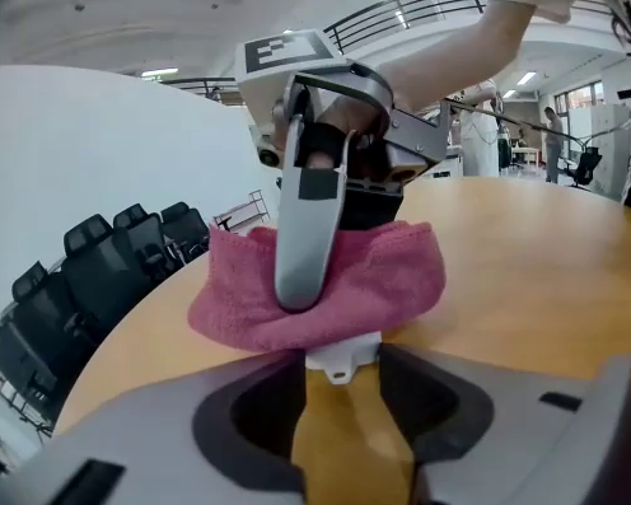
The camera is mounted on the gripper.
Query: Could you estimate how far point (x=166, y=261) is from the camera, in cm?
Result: 151.6 cm.
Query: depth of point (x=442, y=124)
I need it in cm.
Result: 11.1 cm.
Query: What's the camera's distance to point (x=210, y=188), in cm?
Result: 229.1 cm.
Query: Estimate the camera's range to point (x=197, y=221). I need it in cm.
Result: 206.6 cm.
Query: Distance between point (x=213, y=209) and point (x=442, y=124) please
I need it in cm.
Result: 267.3 cm.
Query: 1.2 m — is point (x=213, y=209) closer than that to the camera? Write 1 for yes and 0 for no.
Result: 0
